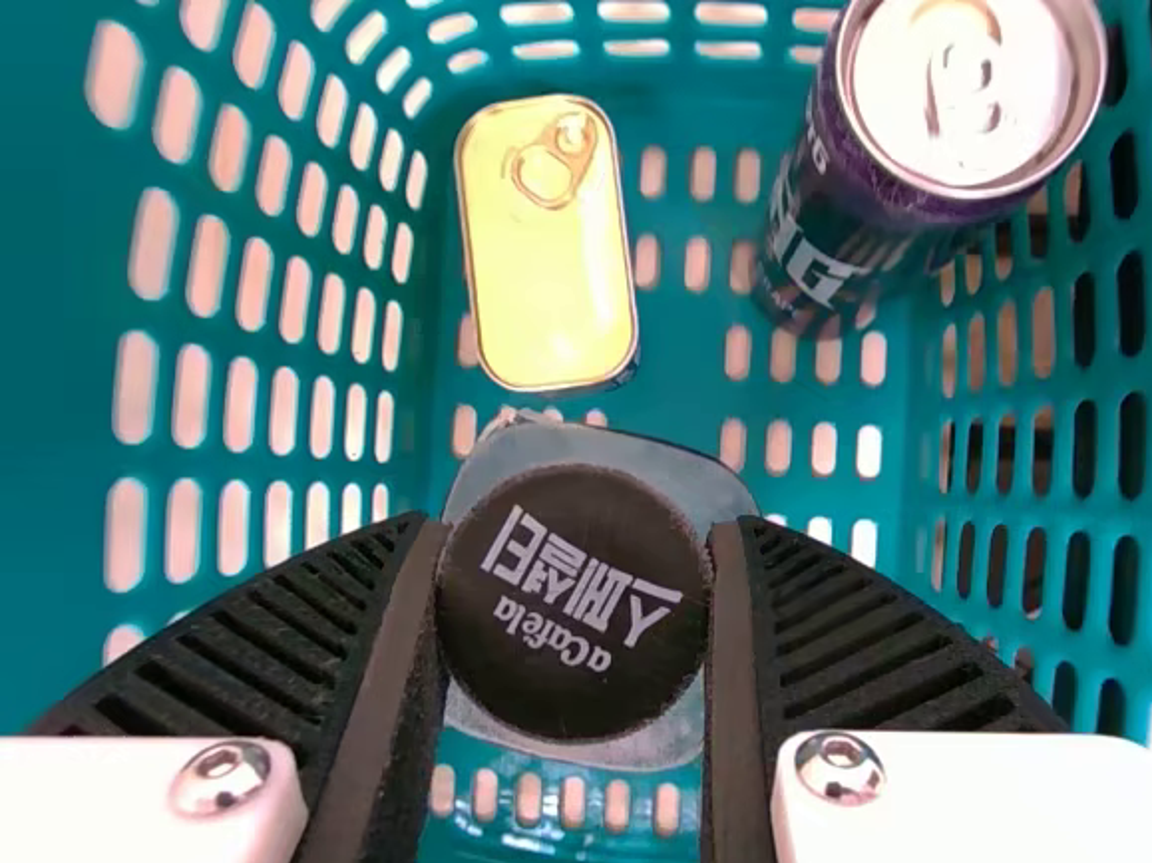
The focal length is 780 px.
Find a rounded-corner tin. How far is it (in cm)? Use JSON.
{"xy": [548, 261], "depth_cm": 26.5}
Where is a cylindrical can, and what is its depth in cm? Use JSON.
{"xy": [975, 100], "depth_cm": 15.9}
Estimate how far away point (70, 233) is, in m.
0.157
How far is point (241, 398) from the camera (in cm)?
21.2
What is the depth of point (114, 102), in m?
0.165
